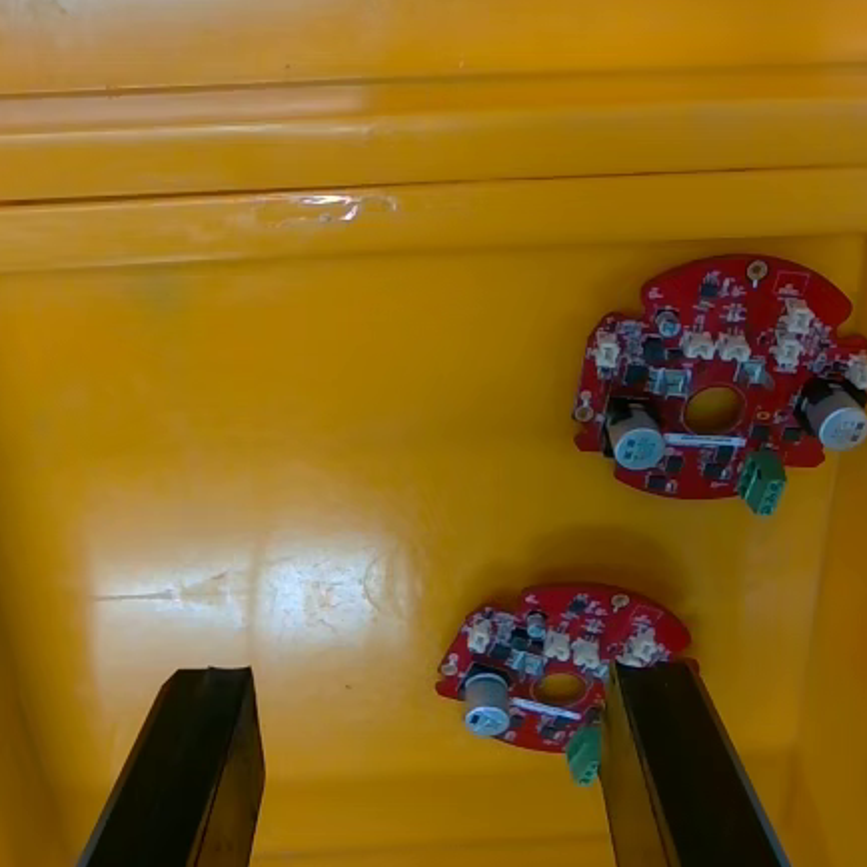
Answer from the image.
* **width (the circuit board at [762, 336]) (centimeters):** 8
